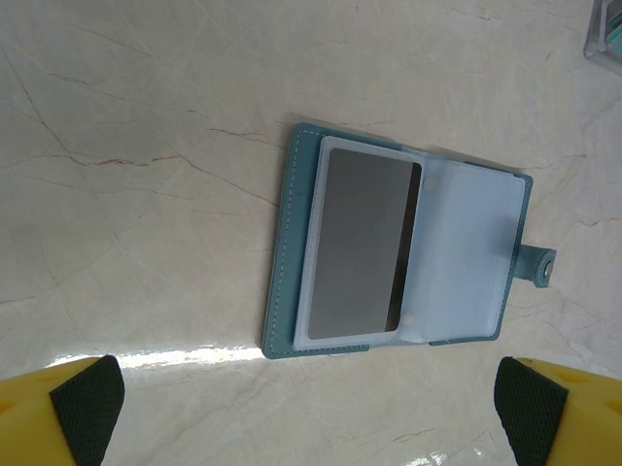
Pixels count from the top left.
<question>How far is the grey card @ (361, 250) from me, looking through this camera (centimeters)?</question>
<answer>The grey card @ (361, 250) sits about 17.7 cm away.</answer>
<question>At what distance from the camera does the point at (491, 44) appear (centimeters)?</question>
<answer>It's roughly 20.3 cm from the lens.</answer>
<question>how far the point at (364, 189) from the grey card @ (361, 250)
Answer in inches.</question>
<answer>Somewhere around 1.1 in.</answer>
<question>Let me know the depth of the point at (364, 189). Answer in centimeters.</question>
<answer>Roughly 17.2 cm.</answer>
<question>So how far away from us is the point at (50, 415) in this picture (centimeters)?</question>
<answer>Roughly 6.8 cm.</answer>
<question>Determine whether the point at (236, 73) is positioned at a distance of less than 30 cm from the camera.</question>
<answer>Yep.</answer>
